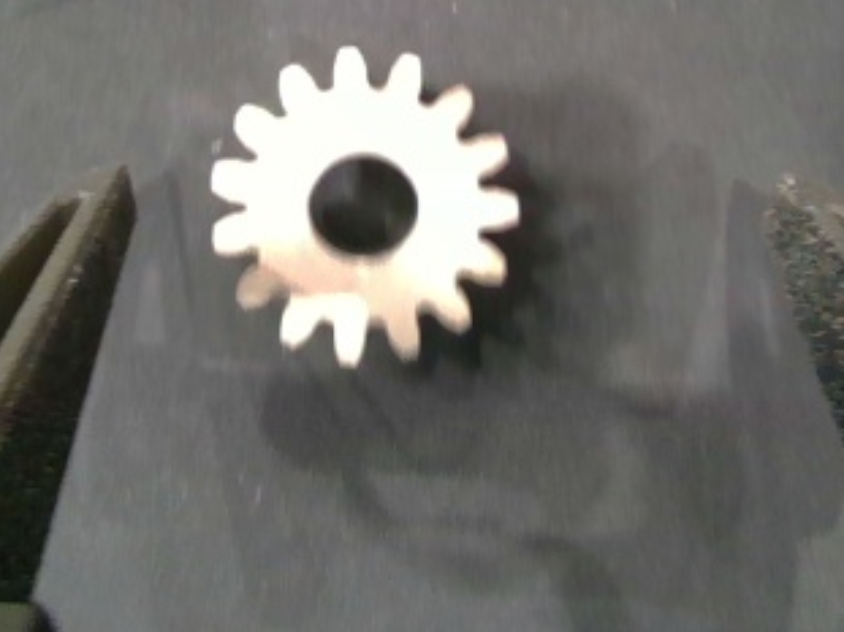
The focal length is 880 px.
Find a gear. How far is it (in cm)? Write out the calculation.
Location: (356, 123)
Opposite edges: (242, 206), (516, 206)
Size in the image = 516 - 242 = 274 px
True size ≈ 3.8 cm
Depth = focal length × true size / size in the image = 880 × 3.8 / 274 = 12.2 cm
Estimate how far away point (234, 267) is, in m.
0.146
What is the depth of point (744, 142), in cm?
14.6
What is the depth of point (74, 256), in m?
0.103
